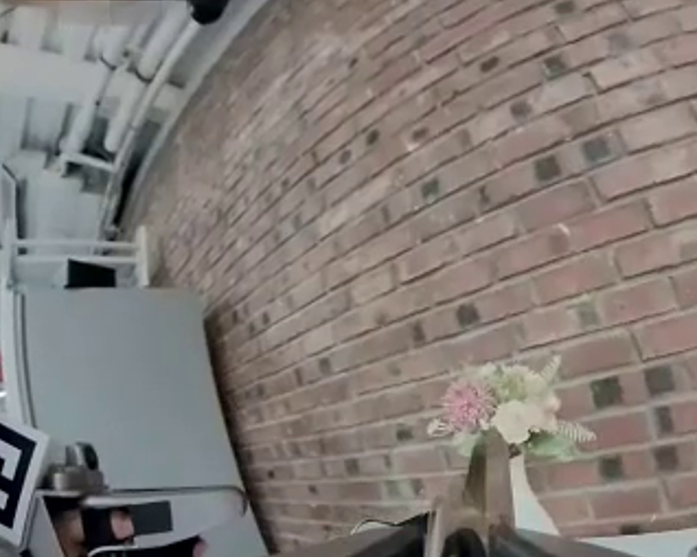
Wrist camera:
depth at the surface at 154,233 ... 173.5 cm
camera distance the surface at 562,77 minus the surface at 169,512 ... 28.1 cm
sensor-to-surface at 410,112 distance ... 66.1 cm
